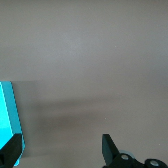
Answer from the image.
Input: Distance from the jaw tips to the bin @ (10, 112) along the approach axis, in cm? Format: JSON
Output: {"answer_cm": 33.6}
Input: What's the sideways correction so the jaws line up with the bin @ (10, 112), in cm? Format: JSON Positive means left.
Output: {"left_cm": 21.6}
